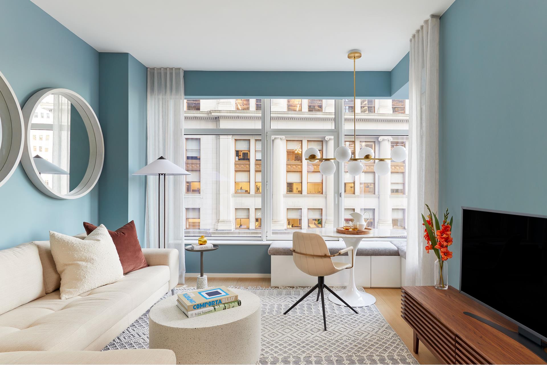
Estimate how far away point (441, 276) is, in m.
2.357
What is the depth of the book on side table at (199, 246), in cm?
341.0
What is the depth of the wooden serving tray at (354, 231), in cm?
337.9
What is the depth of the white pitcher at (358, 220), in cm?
344.5
